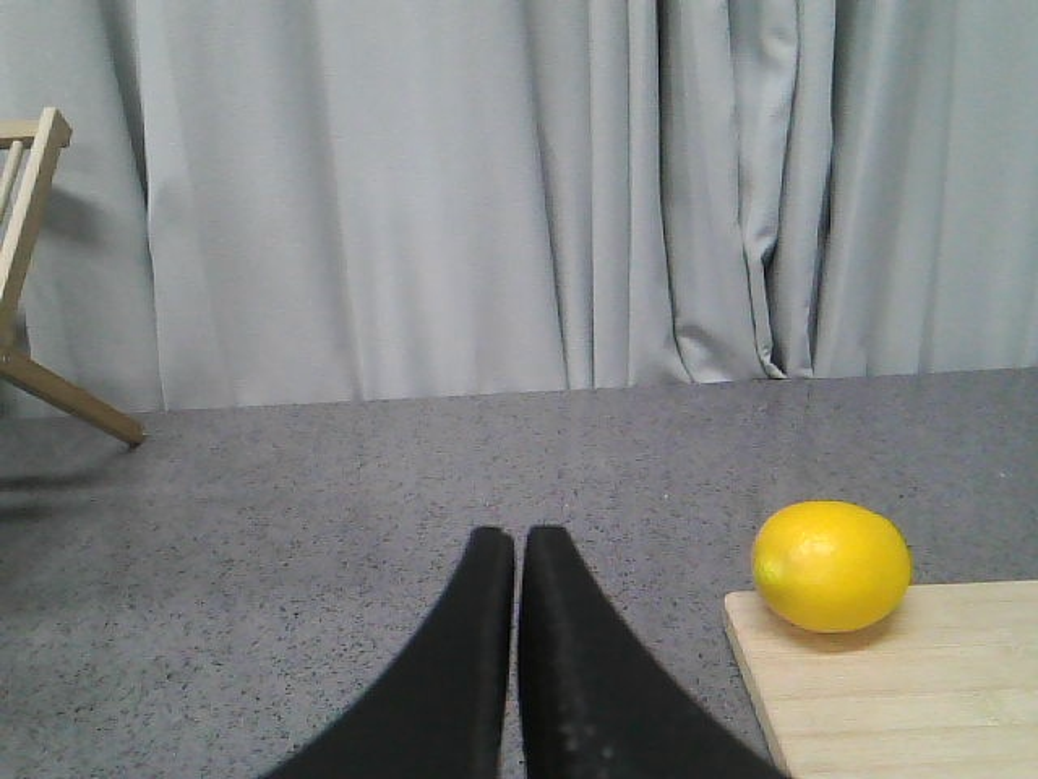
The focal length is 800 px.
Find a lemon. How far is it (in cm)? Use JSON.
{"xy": [831, 559], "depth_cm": 38.6}
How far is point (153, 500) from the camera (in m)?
0.606
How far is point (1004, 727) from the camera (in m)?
0.357
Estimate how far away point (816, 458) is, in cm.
62.3
